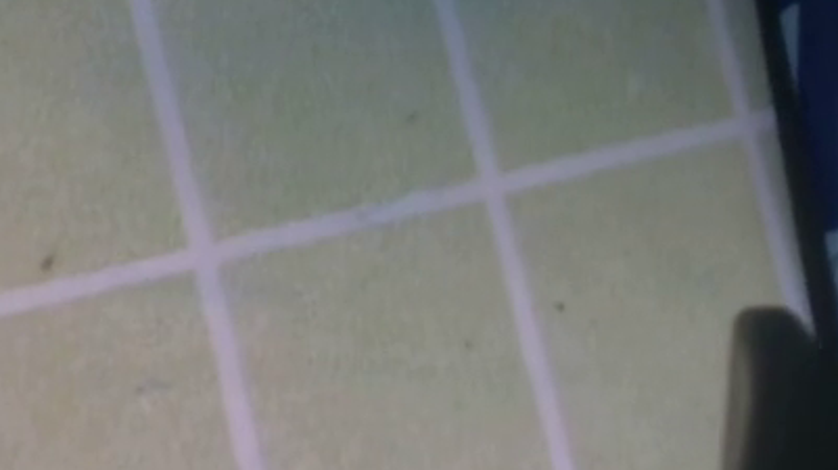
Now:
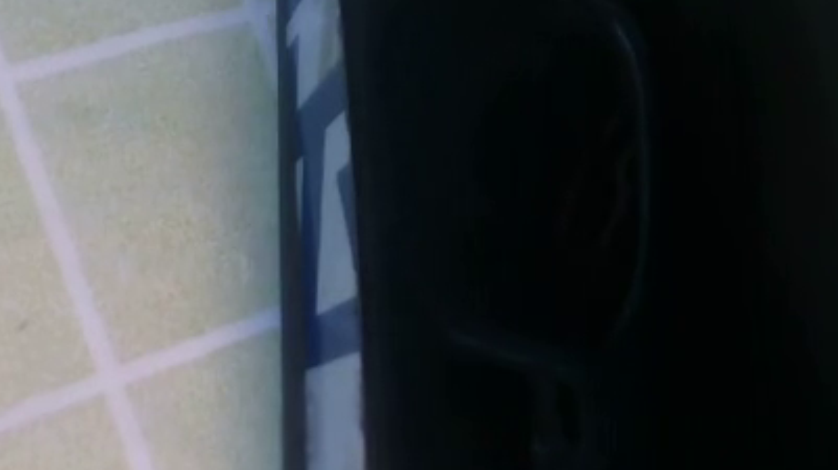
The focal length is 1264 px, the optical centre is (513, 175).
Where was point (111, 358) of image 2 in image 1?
[494, 163]
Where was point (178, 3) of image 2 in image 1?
out of view
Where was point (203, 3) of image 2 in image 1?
out of view
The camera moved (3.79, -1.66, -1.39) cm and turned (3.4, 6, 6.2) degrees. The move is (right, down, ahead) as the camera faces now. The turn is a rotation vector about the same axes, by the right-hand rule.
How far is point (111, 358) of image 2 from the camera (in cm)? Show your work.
In image 1: (494, 163)
Lens distortion: small
Without the rotation = (494, 163) rotated by (-3.4, -6, -6.2) degrees = (364, 248)
Disparity in x = 364 - 111 = 253 px
Pixels from centre = 364 - 513 = -149 px
Depth = (focal length · move right - pixels from centre · move ahead) / disparity = (1264 · 3.79 - (-149) · (-1.39)) / 253 = (4790.56 - 207.11) / 253 = 4583.45 / 253 = 18.1 cm
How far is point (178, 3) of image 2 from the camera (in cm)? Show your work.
In image 1: out of view, so can't triangulate
Estimated depth ≈ 19.9 cm
